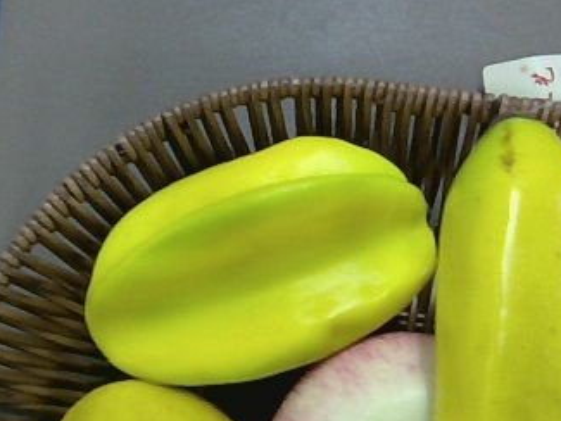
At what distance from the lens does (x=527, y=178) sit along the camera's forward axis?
18.6 centimetres

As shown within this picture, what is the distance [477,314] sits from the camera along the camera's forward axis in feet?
0.584

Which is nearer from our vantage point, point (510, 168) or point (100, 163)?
point (510, 168)

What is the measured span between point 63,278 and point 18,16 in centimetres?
12.0

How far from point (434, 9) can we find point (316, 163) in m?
0.112

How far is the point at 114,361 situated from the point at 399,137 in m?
0.113

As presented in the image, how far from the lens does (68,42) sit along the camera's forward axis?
308mm

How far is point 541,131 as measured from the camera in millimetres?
201

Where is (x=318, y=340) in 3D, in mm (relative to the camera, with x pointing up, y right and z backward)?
(-35, 10, -214)

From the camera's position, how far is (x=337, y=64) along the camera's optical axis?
0.304 metres

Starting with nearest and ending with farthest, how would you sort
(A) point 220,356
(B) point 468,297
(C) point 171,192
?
(B) point 468,297, (A) point 220,356, (C) point 171,192

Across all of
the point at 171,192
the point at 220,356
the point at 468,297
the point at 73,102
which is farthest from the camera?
the point at 73,102

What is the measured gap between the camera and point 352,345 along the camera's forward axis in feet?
0.717

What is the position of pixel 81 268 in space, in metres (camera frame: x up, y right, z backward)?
(-0.019, -0.064, -0.252)

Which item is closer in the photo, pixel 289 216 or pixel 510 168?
pixel 510 168

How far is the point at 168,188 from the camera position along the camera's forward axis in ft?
0.792

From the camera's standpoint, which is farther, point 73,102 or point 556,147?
point 73,102

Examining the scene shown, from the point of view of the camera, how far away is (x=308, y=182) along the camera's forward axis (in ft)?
0.716

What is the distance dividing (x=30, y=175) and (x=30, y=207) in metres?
0.013

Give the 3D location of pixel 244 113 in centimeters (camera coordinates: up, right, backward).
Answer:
(3.2, -1.2, -26.7)

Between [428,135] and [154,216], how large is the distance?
9.2 cm

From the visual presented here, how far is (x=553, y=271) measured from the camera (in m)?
0.177

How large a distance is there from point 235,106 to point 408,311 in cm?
8.3
